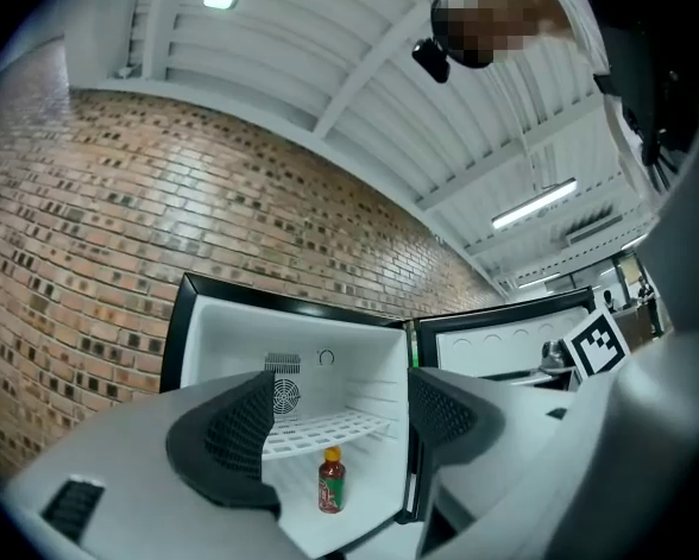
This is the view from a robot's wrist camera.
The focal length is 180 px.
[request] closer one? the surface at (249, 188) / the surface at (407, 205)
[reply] the surface at (249, 188)
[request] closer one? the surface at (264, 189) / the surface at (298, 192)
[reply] the surface at (264, 189)
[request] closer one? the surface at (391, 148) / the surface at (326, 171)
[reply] the surface at (326, 171)
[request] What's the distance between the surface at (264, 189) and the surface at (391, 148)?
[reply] 1444 millimetres
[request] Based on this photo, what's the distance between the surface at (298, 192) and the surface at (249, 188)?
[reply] 287 millimetres
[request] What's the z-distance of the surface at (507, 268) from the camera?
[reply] 3094 millimetres
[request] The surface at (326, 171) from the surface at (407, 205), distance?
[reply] 1021 millimetres
